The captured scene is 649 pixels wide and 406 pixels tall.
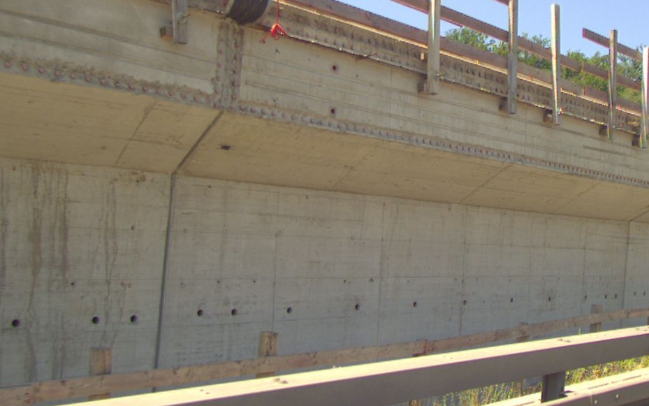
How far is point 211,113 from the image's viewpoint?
692cm

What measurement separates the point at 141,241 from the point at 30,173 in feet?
4.12

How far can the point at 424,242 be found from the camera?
33.0 feet

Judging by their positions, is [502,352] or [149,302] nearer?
[149,302]

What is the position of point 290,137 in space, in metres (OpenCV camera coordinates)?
(-0.36, -0.68, 7.64)

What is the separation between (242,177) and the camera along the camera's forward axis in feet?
26.7

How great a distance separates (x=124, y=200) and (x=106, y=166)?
14.5 inches

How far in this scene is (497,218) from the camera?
11.1 meters

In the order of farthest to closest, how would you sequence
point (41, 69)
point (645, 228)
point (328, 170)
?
point (645, 228)
point (328, 170)
point (41, 69)

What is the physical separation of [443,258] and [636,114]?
15.1 feet

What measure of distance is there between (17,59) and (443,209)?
6.32m

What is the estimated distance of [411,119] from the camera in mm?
8414

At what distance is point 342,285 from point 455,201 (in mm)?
2438

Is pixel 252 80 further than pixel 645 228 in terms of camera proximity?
No

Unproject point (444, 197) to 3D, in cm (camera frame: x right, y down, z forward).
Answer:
(180, -8, 1023)

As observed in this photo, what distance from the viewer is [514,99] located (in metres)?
9.42

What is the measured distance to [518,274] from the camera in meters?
11.4

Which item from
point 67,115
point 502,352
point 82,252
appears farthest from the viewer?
point 502,352

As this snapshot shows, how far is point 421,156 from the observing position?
8.90 meters

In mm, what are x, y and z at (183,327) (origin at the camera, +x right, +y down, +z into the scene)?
(-1540, 1317, 7678)

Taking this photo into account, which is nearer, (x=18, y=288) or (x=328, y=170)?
(x=18, y=288)

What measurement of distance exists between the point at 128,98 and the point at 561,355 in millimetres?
9097

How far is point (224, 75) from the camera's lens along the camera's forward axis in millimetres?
6921
